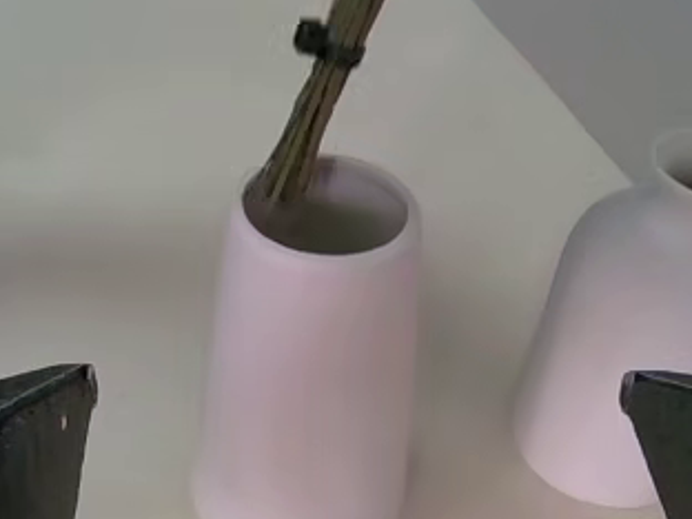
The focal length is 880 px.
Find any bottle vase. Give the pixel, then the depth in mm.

644,329, 279 millimeters

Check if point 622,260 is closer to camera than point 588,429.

Yes.

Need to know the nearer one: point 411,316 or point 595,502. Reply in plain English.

Point 411,316 is nearer the lens.

